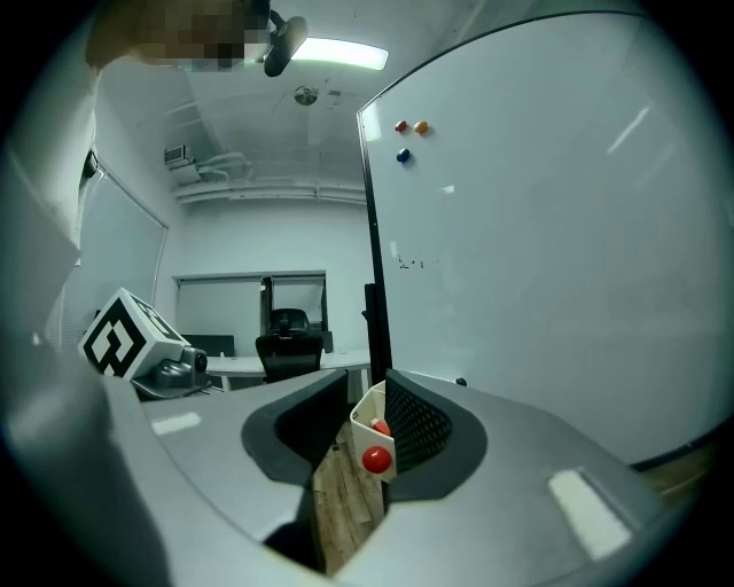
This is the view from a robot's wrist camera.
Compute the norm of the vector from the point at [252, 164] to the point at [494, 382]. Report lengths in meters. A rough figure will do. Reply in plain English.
My estimate is 3.0 m.
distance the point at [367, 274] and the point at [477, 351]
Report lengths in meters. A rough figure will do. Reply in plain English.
~2.2 m
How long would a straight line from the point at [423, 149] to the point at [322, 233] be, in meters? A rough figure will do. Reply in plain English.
About 2.3 m apart.
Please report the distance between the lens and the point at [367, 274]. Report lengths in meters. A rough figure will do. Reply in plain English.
Roughly 2.4 m.
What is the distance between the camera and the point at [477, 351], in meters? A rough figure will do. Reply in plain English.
The point at [477, 351] sits about 0.2 m away.
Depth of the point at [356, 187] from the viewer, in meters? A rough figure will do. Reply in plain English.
Roughly 2.1 m from the viewpoint.
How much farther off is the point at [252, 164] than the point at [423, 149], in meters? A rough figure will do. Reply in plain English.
It's 1.6 m deeper.
